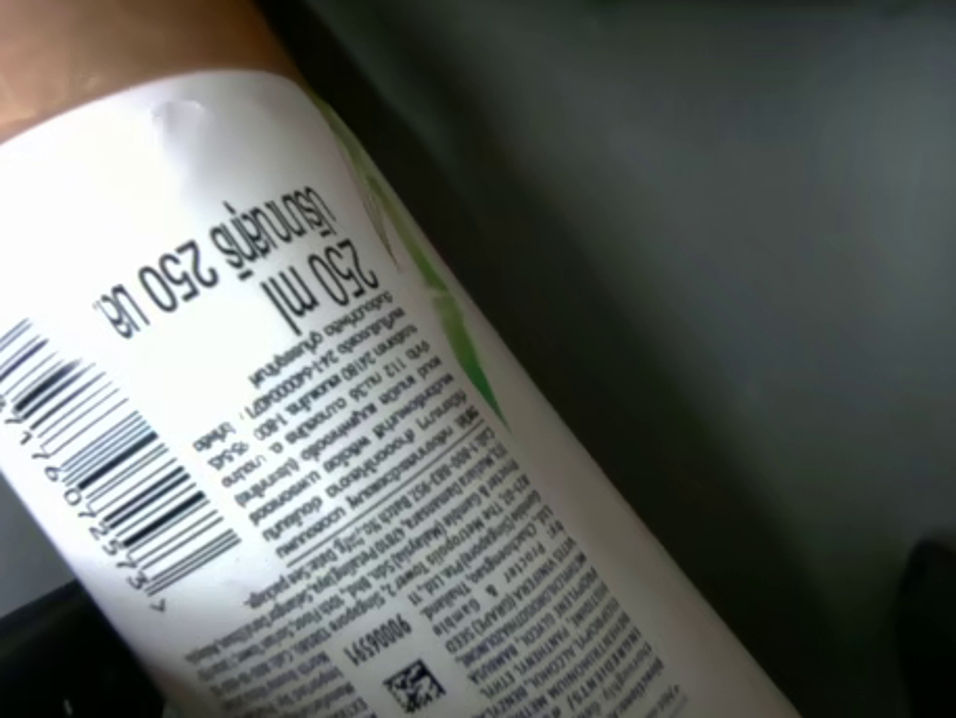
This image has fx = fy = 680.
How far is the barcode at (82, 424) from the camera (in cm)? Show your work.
Physical size ~ 2.8 cm
Opposite edges: (11, 330), (193, 570)
Size in pixels = sqrt((193 - 11)**2 + (570 - 330)**2) = 301 px
Distance from the camera = focal length * physical size / size in pixels = 680 * 2.8 / 301 = 6.3 cm
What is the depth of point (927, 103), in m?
0.10
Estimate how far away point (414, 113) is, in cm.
10.1
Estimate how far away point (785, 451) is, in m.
0.10
